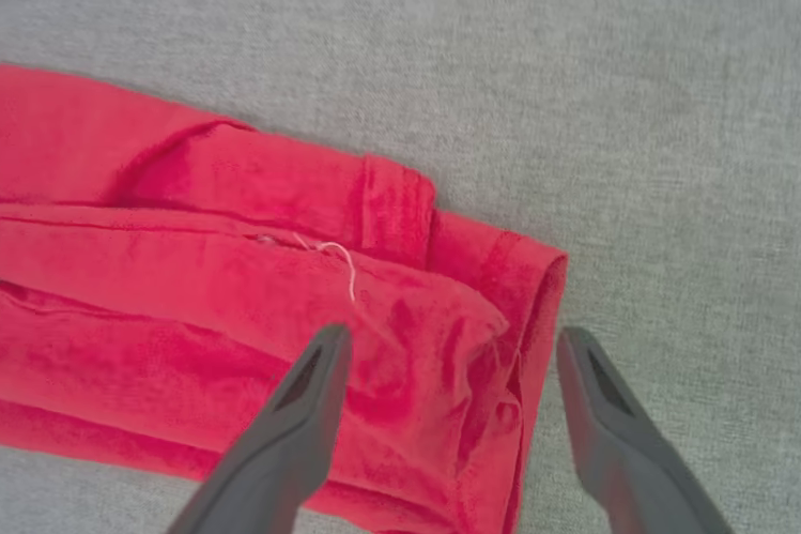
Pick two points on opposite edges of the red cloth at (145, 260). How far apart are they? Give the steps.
Actual size ≈ 12.7 cm
Endpoints: (92, 460), (186, 107)
Apparent size = √((186 − 92)² + (460 − 107)²) = 365 px
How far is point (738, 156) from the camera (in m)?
0.155
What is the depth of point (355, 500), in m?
0.157
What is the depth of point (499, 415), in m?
0.144
